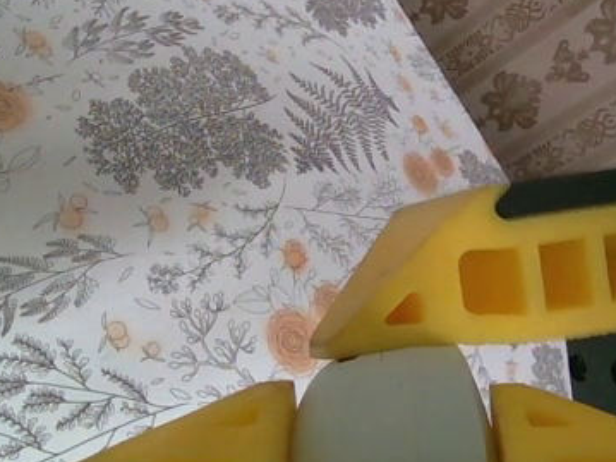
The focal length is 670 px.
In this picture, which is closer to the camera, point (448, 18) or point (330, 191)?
point (330, 191)

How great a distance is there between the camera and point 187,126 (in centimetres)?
42.0

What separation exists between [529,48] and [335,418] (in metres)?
0.65

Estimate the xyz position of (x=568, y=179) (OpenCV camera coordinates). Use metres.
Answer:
(0.042, -0.008, 0.104)

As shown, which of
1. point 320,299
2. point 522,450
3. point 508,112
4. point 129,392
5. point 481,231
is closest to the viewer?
point 522,450

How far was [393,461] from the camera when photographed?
7.4 centimetres

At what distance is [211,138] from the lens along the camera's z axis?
1.404 ft

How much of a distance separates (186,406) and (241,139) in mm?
176

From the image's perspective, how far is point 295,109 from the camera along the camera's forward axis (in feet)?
1.61

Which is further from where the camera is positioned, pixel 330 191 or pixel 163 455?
pixel 330 191

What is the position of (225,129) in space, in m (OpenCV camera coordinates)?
(-0.053, -0.066, 0.438)

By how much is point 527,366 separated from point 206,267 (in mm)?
295

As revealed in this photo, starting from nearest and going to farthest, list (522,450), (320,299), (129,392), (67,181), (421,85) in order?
(522,450) < (129,392) < (67,181) < (320,299) < (421,85)

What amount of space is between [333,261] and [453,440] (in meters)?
0.38

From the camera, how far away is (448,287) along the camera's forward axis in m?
0.10

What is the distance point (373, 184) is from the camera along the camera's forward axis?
1.676 feet

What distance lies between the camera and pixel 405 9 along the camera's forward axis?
0.73 metres

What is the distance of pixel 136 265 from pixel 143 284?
1.1 cm

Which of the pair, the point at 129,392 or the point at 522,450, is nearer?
the point at 522,450

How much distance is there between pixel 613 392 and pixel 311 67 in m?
0.41

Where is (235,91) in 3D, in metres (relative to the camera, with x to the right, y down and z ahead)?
(-0.049, -0.095, 0.459)

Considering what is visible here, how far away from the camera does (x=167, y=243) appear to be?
37.6 centimetres

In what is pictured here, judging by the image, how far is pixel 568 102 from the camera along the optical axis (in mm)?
650
